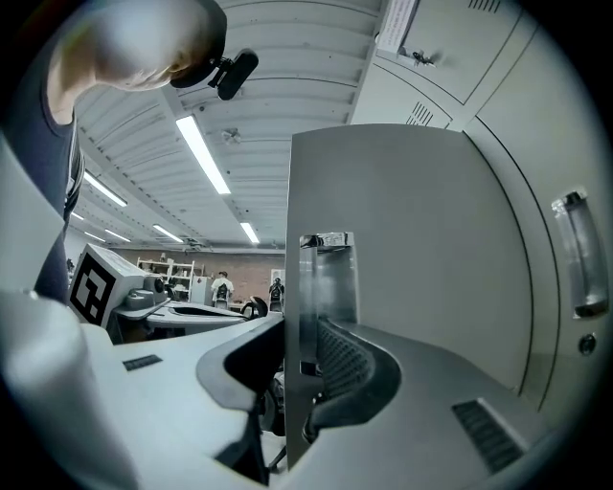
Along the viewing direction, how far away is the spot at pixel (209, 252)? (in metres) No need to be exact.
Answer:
4.2
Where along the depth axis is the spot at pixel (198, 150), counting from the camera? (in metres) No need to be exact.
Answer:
1.2
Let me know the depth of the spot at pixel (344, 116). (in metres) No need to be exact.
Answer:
1.2
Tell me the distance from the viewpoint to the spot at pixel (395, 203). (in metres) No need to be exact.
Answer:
0.1
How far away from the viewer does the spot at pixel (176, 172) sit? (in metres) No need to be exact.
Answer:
1.7
